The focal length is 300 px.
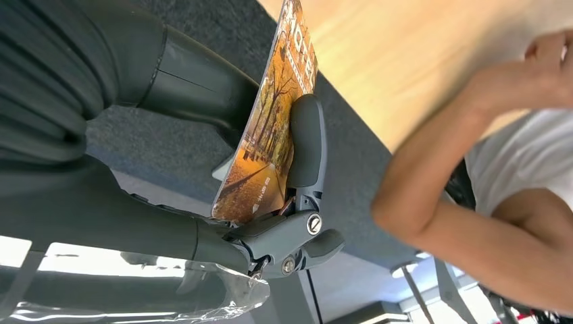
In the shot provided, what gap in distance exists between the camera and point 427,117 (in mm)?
419

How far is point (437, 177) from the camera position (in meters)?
0.40

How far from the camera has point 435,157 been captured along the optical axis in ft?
1.29

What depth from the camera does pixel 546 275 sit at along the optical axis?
0.43 metres

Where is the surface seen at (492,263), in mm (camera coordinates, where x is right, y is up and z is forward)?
(303, -150, 440)

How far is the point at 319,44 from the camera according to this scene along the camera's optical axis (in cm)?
29.8

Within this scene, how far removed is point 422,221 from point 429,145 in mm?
120

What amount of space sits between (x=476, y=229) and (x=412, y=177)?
138 mm

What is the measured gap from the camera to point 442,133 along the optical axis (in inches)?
15.04

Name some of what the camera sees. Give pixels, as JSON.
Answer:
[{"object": "orange-printed card", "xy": [267, 134]}]

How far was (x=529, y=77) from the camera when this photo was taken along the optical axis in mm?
301

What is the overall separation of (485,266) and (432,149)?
0.21 m

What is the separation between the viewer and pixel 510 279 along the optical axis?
0.44 meters

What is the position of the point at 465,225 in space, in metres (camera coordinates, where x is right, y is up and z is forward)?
(0.268, -0.095, 0.449)

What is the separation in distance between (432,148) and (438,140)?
0.042 feet
